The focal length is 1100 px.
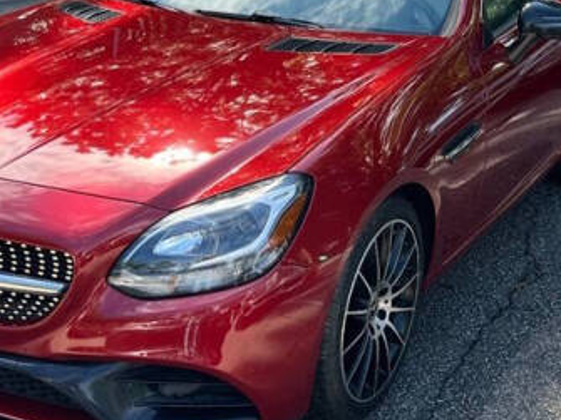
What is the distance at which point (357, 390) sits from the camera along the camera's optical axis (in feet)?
10.8

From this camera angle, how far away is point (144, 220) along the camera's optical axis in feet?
9.06

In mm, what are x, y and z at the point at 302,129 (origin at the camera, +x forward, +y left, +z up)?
(3126, -62, 230)

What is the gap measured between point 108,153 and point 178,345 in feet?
2.05

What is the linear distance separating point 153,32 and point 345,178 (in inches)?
48.3

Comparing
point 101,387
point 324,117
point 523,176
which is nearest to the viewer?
point 101,387

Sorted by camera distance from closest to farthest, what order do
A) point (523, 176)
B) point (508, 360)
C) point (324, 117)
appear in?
1. point (324, 117)
2. point (508, 360)
3. point (523, 176)

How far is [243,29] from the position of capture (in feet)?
13.0

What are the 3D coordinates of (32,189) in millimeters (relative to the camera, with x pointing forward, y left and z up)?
(2843, 647, 53)

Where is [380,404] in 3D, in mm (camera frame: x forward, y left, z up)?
(3488, -318, -616)

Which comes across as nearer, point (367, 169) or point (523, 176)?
point (367, 169)

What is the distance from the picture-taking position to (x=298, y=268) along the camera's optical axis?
2.87 metres

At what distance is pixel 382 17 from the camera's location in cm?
397

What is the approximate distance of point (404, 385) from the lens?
3648 mm

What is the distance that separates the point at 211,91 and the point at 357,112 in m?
0.48

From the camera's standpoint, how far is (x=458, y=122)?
12.1 feet

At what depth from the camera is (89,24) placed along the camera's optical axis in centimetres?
408

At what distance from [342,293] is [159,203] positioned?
0.59 m

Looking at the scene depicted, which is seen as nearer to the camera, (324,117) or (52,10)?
(324,117)

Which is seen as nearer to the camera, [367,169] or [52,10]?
[367,169]

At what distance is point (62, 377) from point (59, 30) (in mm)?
1725

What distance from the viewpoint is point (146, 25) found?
4.02 m

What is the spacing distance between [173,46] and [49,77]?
49 cm
